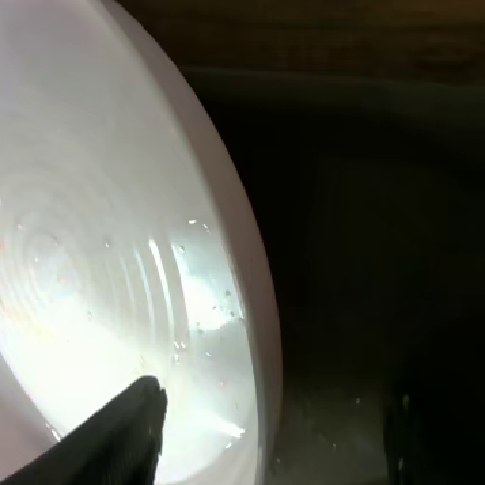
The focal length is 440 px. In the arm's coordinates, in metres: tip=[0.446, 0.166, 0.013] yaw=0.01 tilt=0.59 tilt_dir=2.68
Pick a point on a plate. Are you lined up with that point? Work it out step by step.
Plate: pixel (61, 224)
Spot straight below the gripper: (306, 368)
Gap right in the image ≈ -0.075 m
Gap up in the image ≈ 0.032 m
Image right, in the arm's axes = (cos(yaw), sin(yaw)) = (cos(0.01), sin(0.01)) = (1.000, 0.010)
Image up, in the arm's axes = (-sin(yaw), cos(yaw)) = (-0.010, 1.000)
Move = gap right * image right + gap up * image up = -0.075 * (1.000, 0.010) + 0.032 * (-0.010, 1.000) = (-0.075, 0.031) m
Target = tip + move = (0.446, 0.166) + (-0.075, 0.031) = (0.371, 0.197) m
Length of the move = sqrt((-0.075)^2 + 0.031^2) = 0.081 m
Lined up (within 0.02 m)? 0.081 >= 0.02, so no
